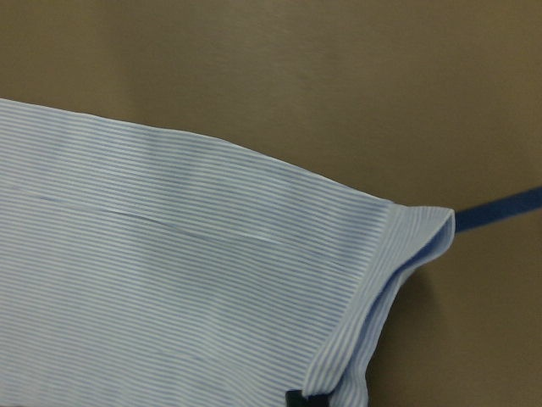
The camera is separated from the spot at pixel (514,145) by 19 centimeters.
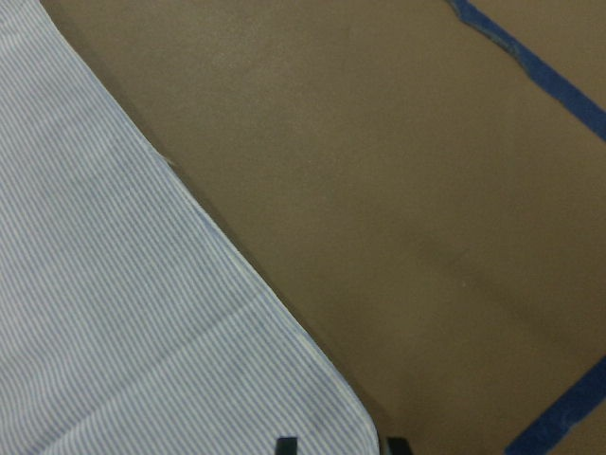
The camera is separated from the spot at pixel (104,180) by 20 centimeters.
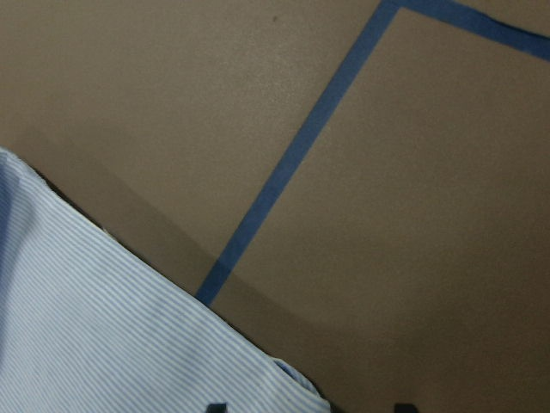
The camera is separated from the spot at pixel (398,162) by 17 centimeters.
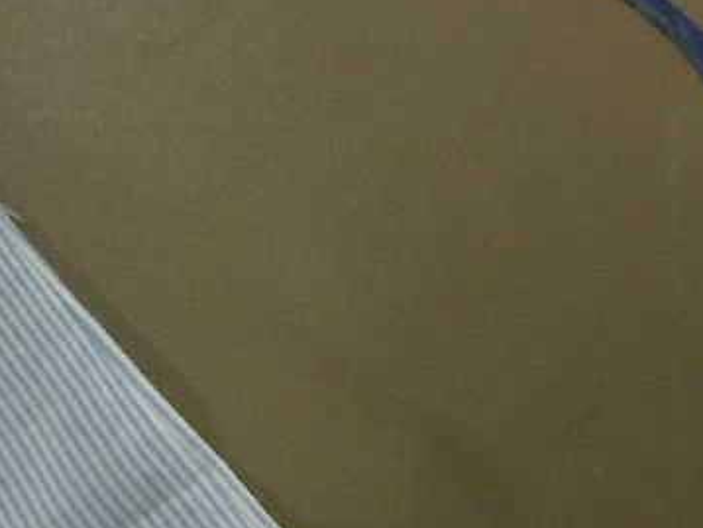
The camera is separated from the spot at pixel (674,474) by 19 centimeters.
